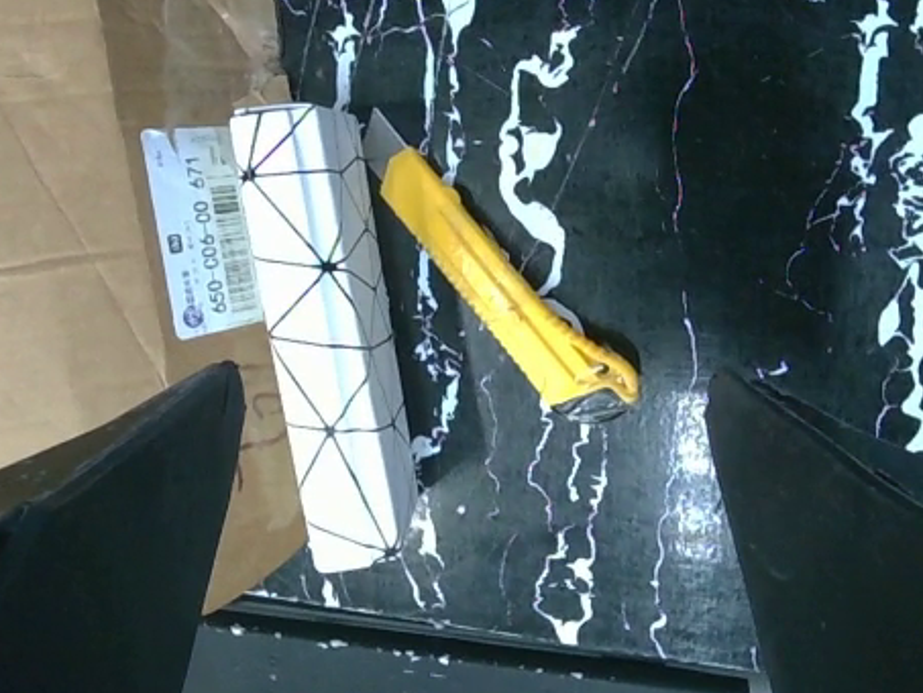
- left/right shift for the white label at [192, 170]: 0.103 meters left
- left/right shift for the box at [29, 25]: 0.148 meters left
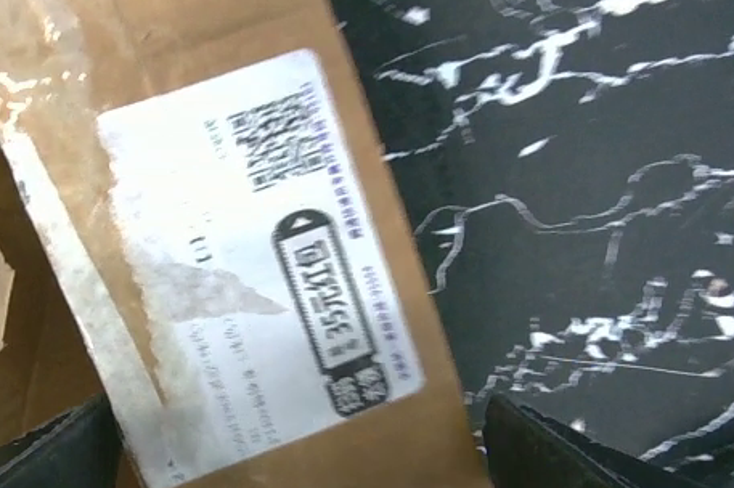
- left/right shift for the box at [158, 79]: 0.027 meters left
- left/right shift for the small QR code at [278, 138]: 0.004 meters left
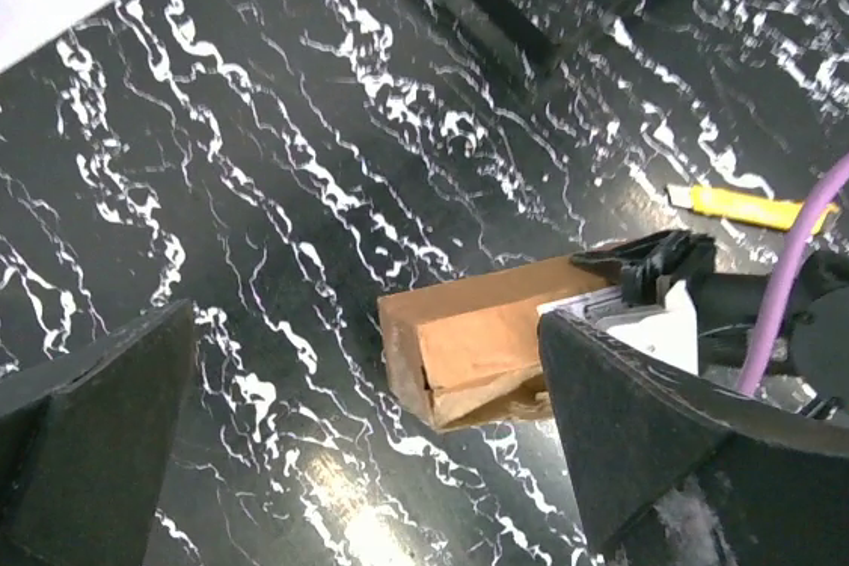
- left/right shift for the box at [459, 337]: 0.052 meters right
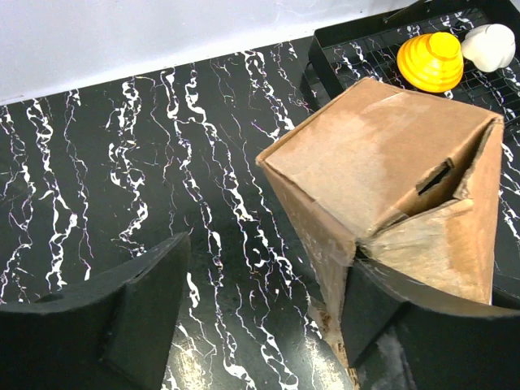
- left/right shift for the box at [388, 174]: 0.048 meters right
